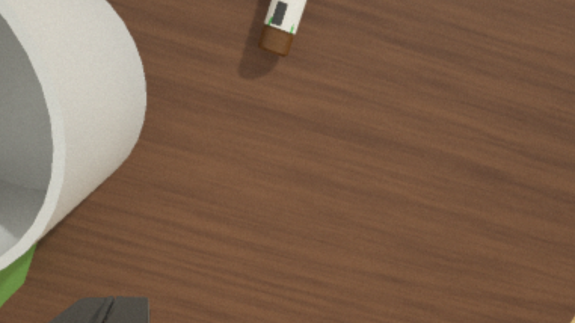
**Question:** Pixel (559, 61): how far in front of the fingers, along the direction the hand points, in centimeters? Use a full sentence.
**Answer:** The gripper's remaining advance to be level with pixel (559, 61) is 9.0 cm.

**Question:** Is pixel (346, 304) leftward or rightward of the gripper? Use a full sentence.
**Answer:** Relative to the end effector, pixel (346, 304) falls on the right.

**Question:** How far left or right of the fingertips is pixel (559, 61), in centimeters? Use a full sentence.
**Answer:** The off-center distance of pixel (559, 61) from the gripper centerline is 15.3 cm to the right.

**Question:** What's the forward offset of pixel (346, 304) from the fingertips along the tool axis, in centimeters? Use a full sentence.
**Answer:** Ignoring sideways offset, pixel (346, 304) is ahead of the fingertips along the tool axis by 8.9 cm.

